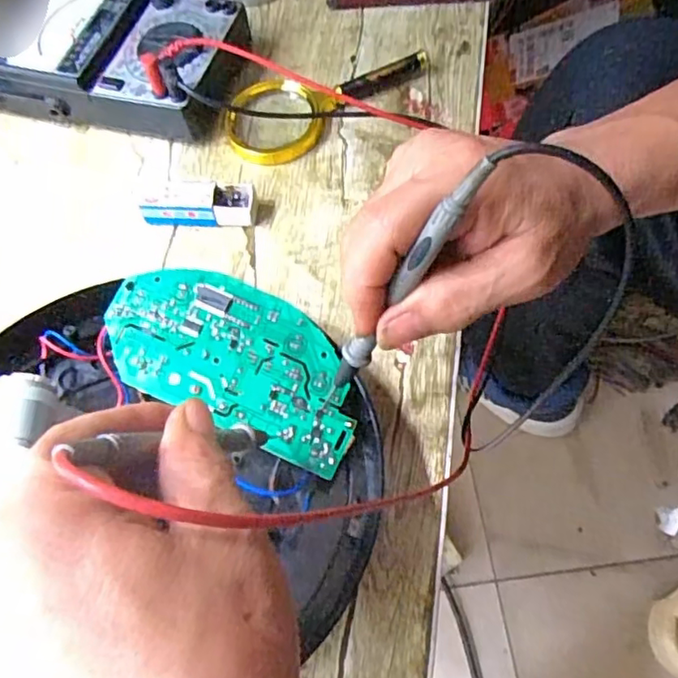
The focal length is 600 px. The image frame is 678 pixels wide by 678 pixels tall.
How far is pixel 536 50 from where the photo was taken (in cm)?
75.3

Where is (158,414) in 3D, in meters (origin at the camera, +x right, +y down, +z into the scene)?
(-0.063, 0.027, 0.209)

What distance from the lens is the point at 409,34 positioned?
462 millimetres

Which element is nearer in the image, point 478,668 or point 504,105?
point 478,668

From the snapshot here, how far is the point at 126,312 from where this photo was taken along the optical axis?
1.047 ft

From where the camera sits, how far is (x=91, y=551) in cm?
13.7

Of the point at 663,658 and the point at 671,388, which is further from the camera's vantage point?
the point at 671,388

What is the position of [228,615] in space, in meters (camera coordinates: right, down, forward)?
(-0.026, 0.064, 0.138)

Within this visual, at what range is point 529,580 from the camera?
2.371 feet

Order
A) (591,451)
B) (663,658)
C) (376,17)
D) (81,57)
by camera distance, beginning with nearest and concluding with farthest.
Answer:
(81,57) → (376,17) → (663,658) → (591,451)

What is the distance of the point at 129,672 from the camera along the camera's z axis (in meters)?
0.123

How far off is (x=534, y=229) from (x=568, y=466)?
2.078ft

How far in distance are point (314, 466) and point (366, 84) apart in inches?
11.08

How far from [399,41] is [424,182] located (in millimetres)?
290

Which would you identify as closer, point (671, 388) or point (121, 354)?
point (121, 354)

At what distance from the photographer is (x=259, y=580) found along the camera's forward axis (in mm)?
150

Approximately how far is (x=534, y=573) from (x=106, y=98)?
67.9 cm

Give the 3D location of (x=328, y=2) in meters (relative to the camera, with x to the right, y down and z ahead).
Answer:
(-0.009, -0.267, 0.474)

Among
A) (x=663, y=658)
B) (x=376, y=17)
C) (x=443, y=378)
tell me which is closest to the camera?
(x=443, y=378)

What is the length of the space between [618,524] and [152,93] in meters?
0.715

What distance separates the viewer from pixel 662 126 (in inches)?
11.00

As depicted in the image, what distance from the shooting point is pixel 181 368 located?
312mm

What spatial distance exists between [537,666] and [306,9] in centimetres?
71.8
